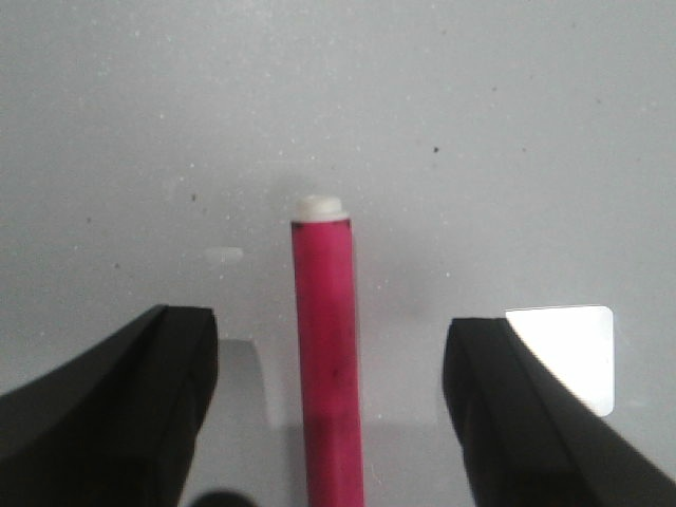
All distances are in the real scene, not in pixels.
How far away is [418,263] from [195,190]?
68 mm

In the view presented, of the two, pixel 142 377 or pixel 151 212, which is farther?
pixel 151 212

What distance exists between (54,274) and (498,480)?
0.132 meters

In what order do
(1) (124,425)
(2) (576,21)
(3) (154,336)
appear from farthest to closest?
(2) (576,21), (3) (154,336), (1) (124,425)

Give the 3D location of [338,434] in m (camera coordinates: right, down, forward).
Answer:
(0.000, 0.055, 0.141)

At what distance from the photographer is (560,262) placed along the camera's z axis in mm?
151

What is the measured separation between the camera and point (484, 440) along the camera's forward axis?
8.4 centimetres

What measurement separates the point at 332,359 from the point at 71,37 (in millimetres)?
116

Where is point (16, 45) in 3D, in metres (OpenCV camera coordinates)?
(-0.092, -0.052, 0.148)

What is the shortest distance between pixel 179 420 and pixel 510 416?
0.052 m

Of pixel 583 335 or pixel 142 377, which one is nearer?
pixel 142 377

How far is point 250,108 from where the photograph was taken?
149 millimetres

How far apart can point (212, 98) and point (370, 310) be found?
76mm

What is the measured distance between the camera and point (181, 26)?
0.147 m

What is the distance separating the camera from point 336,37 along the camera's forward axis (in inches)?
5.81

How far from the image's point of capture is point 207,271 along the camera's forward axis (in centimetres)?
15.1

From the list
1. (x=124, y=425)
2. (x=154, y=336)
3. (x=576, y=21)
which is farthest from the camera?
(x=576, y=21)

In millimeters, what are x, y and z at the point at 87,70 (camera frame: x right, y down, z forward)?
(-72, -45, 148)

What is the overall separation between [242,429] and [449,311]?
0.070m

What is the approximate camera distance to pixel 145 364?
91 mm

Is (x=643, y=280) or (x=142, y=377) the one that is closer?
(x=142, y=377)

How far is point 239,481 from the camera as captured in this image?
0.155 m

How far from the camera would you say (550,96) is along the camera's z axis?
0.149 metres
